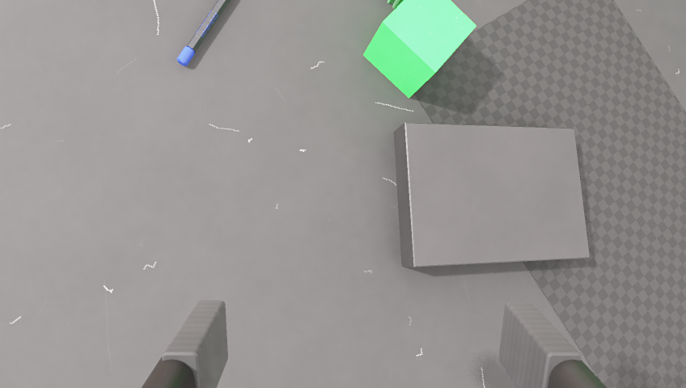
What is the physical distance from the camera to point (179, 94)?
29.1 centimetres

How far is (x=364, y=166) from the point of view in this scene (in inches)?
12.40

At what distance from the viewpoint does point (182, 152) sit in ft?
0.938

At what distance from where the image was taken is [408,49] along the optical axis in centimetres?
28.6

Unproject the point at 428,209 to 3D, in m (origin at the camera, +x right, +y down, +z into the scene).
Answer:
(0.061, 0.011, 0.294)

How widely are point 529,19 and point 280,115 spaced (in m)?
0.245

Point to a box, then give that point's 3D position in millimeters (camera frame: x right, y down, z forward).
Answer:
[488, 194], at (109, 0, 307)

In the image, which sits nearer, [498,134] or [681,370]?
[498,134]

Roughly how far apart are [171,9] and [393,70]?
0.556 ft

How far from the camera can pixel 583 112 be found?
0.369 metres

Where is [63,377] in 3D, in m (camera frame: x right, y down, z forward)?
(-0.171, 0.112, 0.251)

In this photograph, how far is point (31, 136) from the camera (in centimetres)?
26.6

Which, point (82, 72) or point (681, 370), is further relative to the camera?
point (681, 370)

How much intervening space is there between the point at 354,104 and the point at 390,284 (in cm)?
14.1

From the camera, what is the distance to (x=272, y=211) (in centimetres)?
29.4

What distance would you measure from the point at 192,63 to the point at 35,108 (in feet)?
0.341

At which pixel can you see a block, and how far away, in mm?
(417, 41), 286 mm

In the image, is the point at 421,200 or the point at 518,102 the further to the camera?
the point at 518,102

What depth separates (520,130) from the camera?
0.322m
